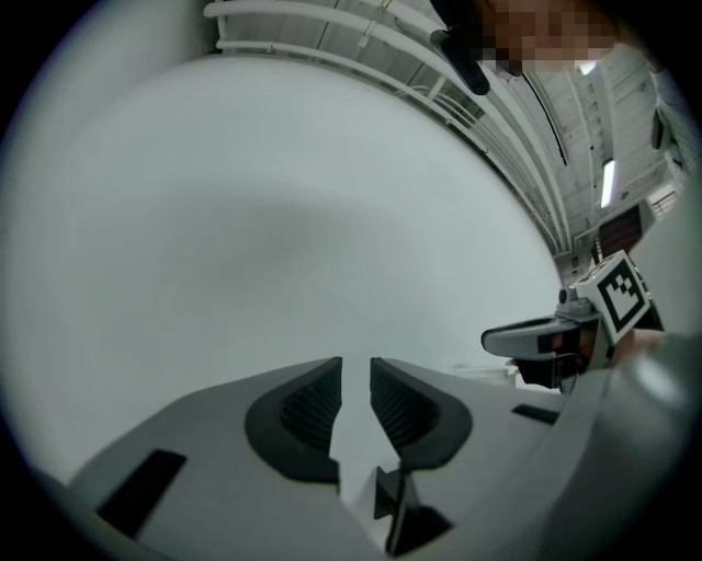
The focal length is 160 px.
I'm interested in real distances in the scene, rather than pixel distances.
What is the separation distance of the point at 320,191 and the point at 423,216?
0.16 metres

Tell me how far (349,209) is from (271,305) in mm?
132

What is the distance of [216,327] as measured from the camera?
0.10m

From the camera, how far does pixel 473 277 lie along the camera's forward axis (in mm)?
247

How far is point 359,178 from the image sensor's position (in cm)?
20.9

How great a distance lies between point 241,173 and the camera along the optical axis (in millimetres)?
143

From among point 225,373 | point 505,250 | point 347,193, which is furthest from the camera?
point 505,250

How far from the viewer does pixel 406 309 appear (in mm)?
170

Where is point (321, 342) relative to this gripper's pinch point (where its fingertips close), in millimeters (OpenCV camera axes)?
(-33, -2, 18)

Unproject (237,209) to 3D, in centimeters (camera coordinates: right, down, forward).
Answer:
(-10.8, -6.6, 13.1)

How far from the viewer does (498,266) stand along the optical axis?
0.32 metres

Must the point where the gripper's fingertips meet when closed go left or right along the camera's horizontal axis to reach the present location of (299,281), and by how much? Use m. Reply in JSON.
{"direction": "left", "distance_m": 0.052}

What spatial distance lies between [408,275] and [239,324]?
173mm

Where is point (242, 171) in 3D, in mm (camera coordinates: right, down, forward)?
(-121, -119, 144)

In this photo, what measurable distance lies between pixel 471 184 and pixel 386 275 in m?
0.55

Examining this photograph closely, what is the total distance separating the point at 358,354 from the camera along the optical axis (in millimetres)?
136

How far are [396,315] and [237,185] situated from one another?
21.2 centimetres

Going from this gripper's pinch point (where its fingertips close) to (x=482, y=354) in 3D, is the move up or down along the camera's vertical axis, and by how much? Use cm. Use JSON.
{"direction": "down", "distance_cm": 6.2}

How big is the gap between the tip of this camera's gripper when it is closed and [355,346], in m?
0.03

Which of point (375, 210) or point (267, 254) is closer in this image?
point (267, 254)

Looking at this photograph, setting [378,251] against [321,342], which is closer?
[321,342]

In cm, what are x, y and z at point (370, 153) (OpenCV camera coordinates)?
(3.0, -21.6, 24.4)

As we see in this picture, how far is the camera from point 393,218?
0.680ft

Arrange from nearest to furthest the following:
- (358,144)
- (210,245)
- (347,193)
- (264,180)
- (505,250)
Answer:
(210,245) < (264,180) < (347,193) < (358,144) < (505,250)

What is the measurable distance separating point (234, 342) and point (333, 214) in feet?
0.50

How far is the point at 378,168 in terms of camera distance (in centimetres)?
23.8

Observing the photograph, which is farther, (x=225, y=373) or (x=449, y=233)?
(x=449, y=233)
